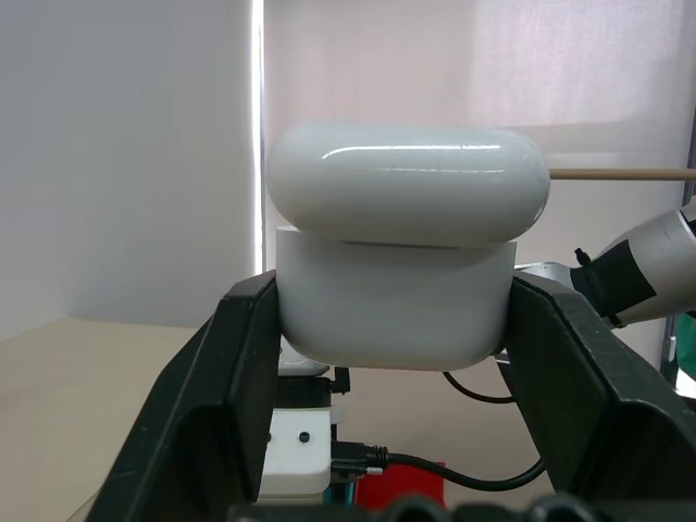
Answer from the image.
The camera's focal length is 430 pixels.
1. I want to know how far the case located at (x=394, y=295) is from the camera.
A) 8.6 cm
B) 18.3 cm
A
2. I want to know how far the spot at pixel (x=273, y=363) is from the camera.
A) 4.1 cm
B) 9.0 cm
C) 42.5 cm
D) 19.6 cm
B
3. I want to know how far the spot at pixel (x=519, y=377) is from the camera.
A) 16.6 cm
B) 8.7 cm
B
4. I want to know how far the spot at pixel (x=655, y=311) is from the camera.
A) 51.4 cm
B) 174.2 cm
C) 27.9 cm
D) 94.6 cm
C
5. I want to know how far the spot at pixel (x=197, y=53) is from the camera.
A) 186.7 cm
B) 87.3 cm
B
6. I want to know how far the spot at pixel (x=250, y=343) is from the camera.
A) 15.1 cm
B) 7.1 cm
B
